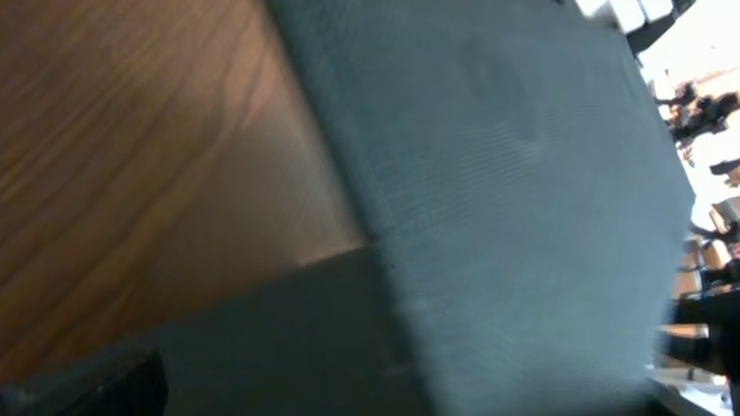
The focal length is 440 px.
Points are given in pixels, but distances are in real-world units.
Q: Determine the distance from the point at (217, 34) to the point at (48, 210).
A: Roughly 189 mm in a straight line.
Q: What's the distance between the point at (129, 11) and the point at (121, 87)?
A: Somewhere around 60 mm.
Q: How much farther into the scene does the point at (273, 219) lie than the point at (48, 210)?
A: Approximately 110 mm.
Q: The point at (121, 87) — depth?
A: That's 284 mm.
Q: If I'm looking through this camera, how far away is the point at (129, 11)?
A: It's roughly 302 mm from the lens.
Q: How far is the point at (137, 79) from where the picture was taken?
A: 294 mm.
Q: What is the true 3D distance from the point at (273, 219) to the point at (298, 220)?
A: 25 mm or so.
